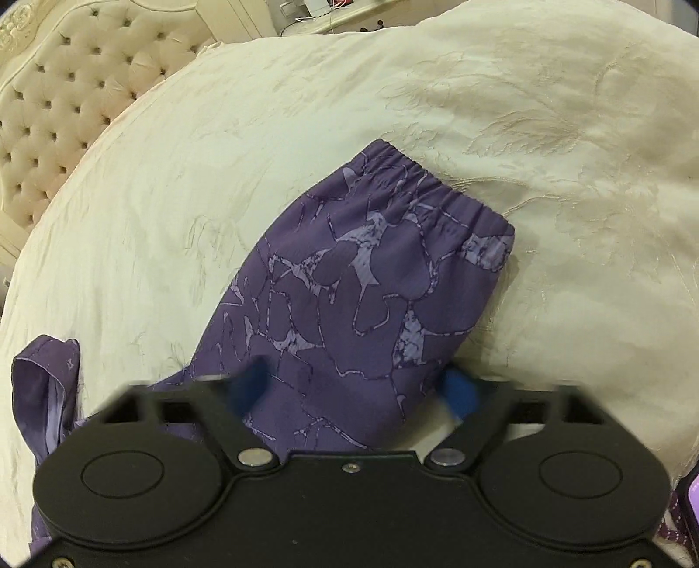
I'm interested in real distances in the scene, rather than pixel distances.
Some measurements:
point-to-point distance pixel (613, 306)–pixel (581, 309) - 0.7 in
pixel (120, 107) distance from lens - 36.1 in
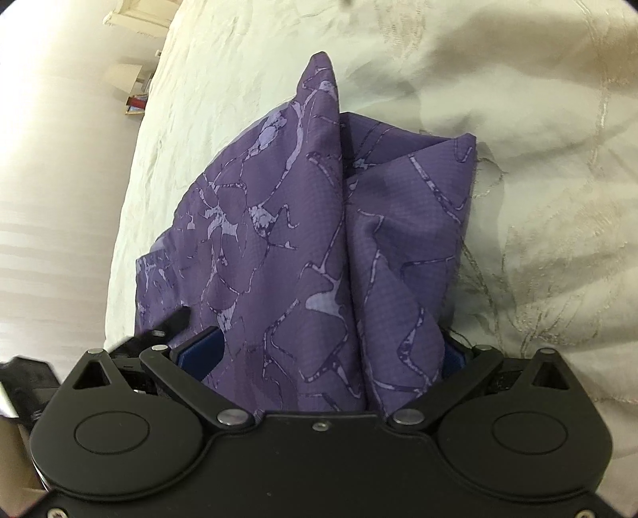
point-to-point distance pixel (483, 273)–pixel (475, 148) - 2.1 in
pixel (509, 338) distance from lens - 4.0 in
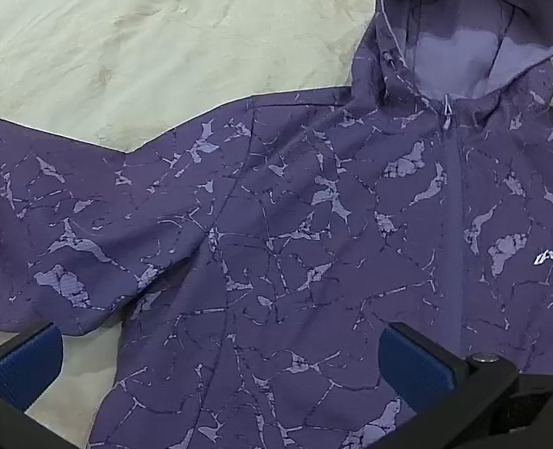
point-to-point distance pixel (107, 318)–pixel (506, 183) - 11.6 in
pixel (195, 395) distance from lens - 10.4 in
